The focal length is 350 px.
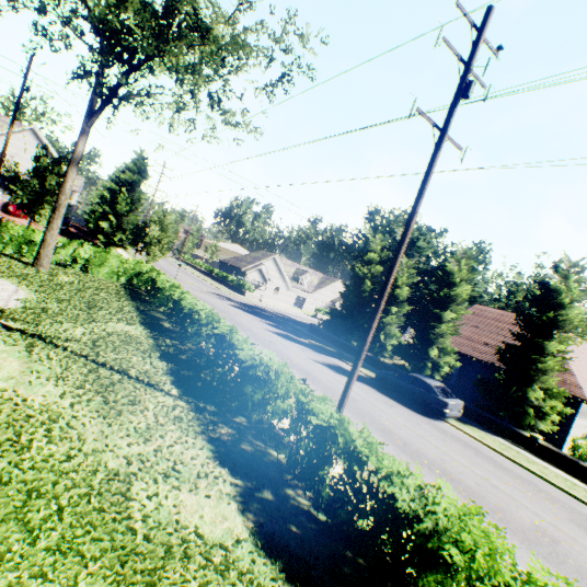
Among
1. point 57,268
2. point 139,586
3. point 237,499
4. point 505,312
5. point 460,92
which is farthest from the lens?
point 505,312

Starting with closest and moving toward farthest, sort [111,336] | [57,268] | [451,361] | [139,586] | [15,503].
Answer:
[139,586]
[15,503]
[111,336]
[57,268]
[451,361]

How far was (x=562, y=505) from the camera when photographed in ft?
40.5

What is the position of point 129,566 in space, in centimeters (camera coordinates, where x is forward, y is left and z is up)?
(434, 211, -351)

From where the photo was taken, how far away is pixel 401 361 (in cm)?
3738

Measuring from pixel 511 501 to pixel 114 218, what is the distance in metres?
40.4

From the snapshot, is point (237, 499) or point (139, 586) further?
point (237, 499)

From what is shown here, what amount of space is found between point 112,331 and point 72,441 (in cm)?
765

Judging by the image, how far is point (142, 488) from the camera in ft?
18.9

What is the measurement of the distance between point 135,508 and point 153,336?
999 cm

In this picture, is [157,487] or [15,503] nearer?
[15,503]

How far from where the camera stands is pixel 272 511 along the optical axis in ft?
21.0

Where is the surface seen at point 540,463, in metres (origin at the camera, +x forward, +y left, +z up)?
(16.40, -11.38, -7.90)

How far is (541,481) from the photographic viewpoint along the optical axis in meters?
14.2

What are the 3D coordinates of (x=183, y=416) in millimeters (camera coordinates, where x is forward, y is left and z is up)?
(8746, 2813, -3149)

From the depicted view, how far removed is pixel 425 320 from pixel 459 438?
35.4ft

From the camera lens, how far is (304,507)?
690 cm

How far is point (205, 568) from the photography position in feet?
15.4

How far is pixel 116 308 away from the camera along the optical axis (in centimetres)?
1670

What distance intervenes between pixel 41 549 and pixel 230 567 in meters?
2.43

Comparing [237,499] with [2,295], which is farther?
[2,295]

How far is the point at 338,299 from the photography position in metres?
68.4

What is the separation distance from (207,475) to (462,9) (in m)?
11.9
